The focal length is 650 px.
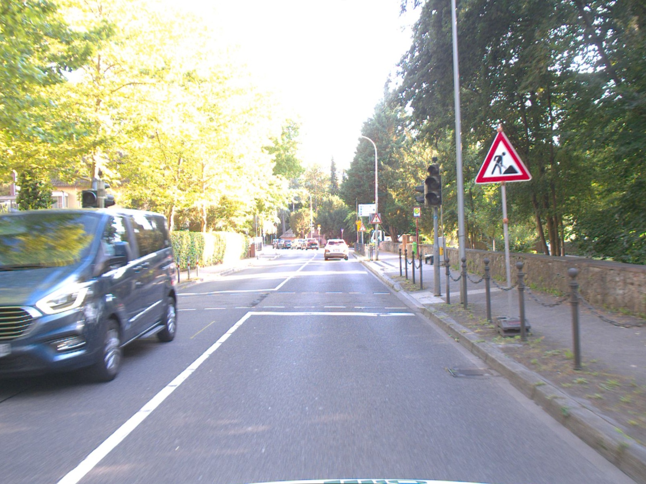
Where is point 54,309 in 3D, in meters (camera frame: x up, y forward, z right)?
(-0.70, 7.11, -2.89)

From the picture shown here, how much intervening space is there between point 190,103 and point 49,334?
22.4 m

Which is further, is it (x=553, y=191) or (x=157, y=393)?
(x=553, y=191)

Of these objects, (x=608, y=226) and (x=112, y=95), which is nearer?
(x=608, y=226)

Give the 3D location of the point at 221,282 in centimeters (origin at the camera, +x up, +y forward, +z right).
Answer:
(-158, 2714, -422)

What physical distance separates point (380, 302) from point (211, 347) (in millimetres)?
7739

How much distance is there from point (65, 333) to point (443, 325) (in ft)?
22.8

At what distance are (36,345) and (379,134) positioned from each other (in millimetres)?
67975

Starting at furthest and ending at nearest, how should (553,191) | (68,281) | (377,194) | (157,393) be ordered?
(377,194)
(553,191)
(68,281)
(157,393)

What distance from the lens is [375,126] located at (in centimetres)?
7331

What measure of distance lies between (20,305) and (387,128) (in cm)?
6867

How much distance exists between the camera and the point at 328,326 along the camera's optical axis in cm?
1191

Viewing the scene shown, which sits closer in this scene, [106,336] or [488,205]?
[106,336]

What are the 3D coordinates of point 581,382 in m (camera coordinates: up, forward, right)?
(-1.33, 6.42, 2.56)

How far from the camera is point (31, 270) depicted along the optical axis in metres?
7.52

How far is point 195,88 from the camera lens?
2474 centimetres

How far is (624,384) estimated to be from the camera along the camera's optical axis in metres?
6.25

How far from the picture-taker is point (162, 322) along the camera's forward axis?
9885 millimetres

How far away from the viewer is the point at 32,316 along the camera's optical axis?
7.14 metres

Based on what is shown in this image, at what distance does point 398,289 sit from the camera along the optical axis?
799 inches

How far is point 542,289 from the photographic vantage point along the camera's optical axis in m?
15.8

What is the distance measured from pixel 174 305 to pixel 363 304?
6.34 m

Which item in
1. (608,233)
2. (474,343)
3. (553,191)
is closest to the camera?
(474,343)
